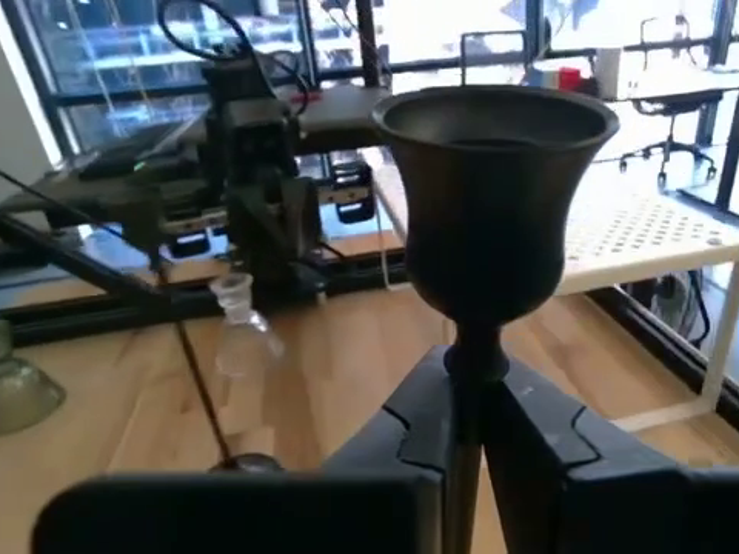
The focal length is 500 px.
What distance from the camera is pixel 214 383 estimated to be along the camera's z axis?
1.676ft

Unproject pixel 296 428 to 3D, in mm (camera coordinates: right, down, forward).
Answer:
(-62, 131, 439)

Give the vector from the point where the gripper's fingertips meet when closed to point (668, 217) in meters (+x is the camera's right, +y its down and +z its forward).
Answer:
(0.210, -0.065, 0.255)

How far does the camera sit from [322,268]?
669mm

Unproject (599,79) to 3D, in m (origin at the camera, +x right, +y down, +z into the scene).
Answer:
(1.035, -0.891, 2.124)

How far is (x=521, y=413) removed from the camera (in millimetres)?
71

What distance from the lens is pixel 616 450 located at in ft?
0.192

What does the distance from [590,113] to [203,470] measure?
413 millimetres

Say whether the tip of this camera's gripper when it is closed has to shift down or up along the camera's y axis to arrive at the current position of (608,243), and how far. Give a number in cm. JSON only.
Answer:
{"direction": "up", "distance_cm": 4.2}

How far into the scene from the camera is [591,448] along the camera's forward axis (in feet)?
0.194

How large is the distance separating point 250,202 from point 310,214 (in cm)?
5.2

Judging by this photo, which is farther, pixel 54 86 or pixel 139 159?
pixel 54 86

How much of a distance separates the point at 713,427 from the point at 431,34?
134.45 inches

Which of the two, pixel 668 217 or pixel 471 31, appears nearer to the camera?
pixel 668 217

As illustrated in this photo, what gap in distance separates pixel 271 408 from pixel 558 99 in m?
0.427

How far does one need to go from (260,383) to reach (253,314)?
7.4 centimetres

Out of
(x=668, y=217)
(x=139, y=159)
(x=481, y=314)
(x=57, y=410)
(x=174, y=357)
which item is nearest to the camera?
(x=481, y=314)

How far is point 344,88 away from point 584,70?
1356mm

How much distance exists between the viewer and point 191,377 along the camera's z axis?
0.523 metres

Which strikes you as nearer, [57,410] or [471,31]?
[57,410]

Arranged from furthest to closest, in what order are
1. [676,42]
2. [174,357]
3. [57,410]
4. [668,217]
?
[676,42] > [174,357] > [57,410] > [668,217]

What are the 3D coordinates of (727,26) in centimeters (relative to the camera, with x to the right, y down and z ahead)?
(265.2, -186.3, 337.9)

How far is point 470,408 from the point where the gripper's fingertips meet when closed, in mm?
20

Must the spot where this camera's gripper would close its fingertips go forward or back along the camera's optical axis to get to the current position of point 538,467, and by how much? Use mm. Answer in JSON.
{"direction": "back", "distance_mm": 44}

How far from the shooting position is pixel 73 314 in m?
0.645

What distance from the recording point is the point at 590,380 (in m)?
0.439

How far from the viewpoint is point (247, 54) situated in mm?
459
